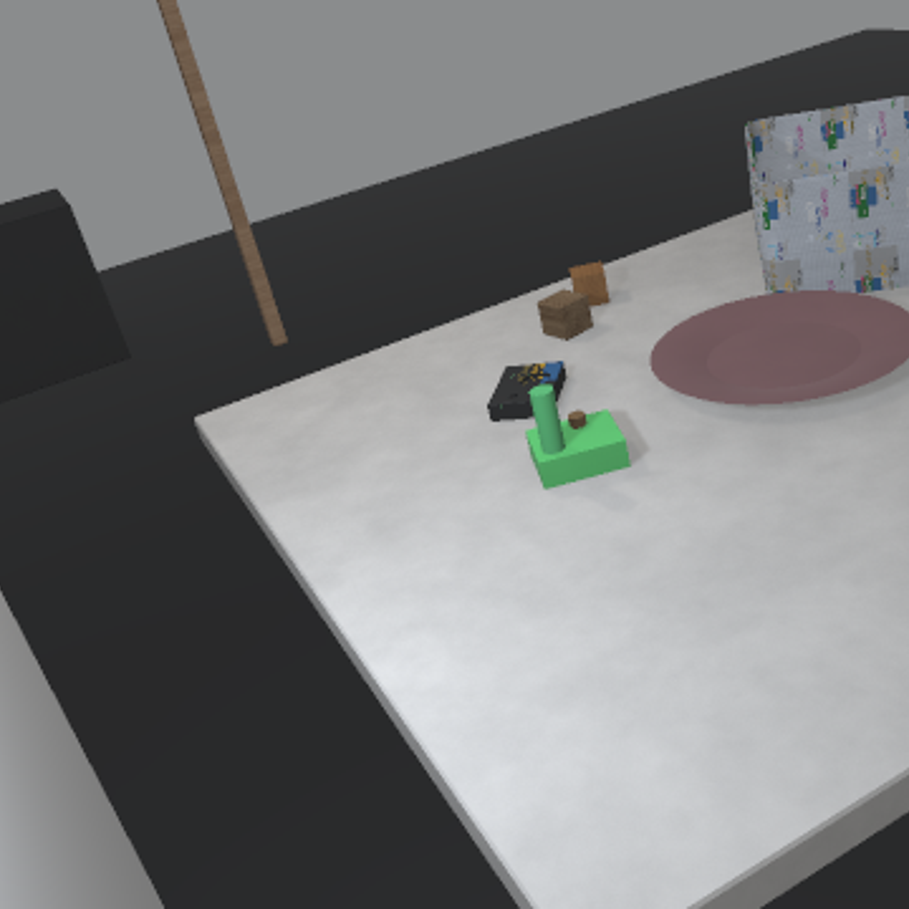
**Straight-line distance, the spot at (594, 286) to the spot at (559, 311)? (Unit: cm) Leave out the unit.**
9.3

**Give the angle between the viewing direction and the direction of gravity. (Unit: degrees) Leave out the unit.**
63

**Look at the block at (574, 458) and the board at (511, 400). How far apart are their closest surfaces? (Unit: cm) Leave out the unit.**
6.5

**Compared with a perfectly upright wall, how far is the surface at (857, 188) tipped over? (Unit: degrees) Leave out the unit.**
0

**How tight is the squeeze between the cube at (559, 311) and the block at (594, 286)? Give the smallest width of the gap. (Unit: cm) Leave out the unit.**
3.3

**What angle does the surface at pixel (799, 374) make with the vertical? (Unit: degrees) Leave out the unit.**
86

